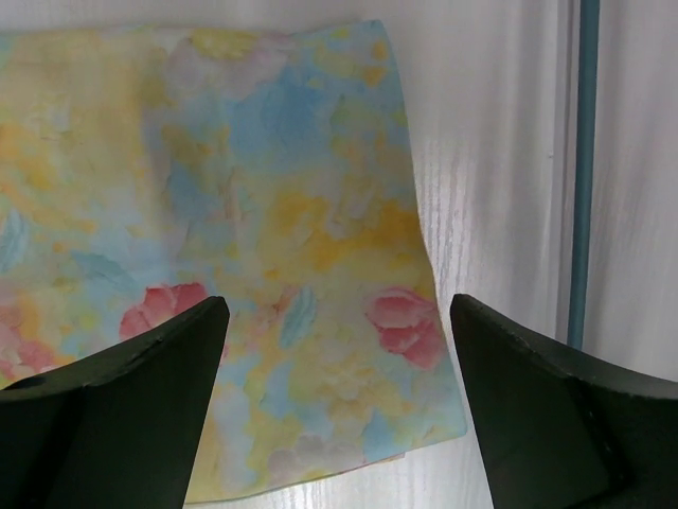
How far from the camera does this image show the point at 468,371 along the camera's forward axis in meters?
0.13

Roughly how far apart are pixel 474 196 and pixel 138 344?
0.15 meters

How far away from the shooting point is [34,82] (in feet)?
0.49

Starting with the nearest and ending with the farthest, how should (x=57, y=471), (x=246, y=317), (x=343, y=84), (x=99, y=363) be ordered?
(x=57, y=471)
(x=99, y=363)
(x=343, y=84)
(x=246, y=317)

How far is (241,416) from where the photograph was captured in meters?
0.18

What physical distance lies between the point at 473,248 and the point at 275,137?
0.334ft

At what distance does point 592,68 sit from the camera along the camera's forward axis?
0.578 feet

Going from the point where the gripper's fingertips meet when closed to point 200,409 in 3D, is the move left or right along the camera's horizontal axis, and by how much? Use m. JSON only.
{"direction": "left", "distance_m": 0.040}

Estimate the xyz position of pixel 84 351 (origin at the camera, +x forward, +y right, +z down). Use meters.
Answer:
(0.175, -0.108, 0.041)

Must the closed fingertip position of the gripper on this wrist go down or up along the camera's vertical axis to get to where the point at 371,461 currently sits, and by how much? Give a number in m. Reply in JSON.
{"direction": "down", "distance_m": 0.071}

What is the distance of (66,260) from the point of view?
16.7cm

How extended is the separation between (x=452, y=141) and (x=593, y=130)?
0.209ft

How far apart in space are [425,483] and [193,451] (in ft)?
0.49

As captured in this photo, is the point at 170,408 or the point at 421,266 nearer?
the point at 170,408

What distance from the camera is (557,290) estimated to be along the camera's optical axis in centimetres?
19.9

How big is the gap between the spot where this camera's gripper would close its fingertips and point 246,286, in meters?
0.04

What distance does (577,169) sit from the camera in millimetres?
186

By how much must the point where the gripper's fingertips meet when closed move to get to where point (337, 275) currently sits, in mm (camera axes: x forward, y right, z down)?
(14, 1, -9)

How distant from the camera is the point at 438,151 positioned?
0.593 feet

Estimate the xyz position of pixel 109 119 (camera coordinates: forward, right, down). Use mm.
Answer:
(152, -85, -49)

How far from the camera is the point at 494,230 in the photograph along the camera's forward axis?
19.1cm

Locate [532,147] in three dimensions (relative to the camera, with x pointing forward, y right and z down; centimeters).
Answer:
(18.3, 8.5, -4.7)

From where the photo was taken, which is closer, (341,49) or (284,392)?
(341,49)

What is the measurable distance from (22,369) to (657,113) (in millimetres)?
296

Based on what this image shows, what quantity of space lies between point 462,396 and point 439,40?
0.477ft

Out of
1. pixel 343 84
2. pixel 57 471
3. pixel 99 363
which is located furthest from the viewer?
pixel 343 84

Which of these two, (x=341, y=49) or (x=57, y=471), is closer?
(x=57, y=471)
